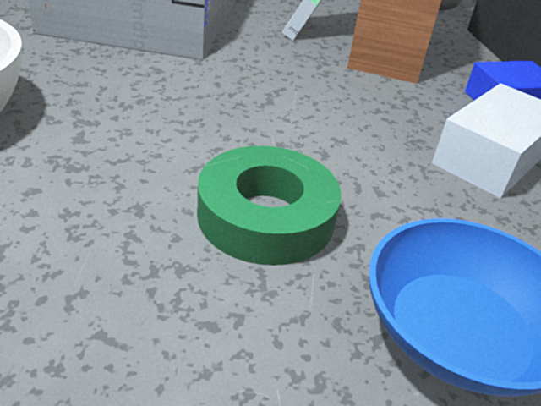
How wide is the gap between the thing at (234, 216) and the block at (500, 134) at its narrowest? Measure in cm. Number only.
8.0

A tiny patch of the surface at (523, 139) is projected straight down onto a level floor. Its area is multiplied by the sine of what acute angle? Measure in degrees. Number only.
90

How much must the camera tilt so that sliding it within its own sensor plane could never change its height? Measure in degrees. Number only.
51

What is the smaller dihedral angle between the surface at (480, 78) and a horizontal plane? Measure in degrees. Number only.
90

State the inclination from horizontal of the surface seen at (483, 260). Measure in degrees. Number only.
54

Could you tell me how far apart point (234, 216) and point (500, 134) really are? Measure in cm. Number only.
15.7

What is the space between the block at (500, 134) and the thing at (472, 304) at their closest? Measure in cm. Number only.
6.6

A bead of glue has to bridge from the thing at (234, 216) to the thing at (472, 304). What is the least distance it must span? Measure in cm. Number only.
2.8

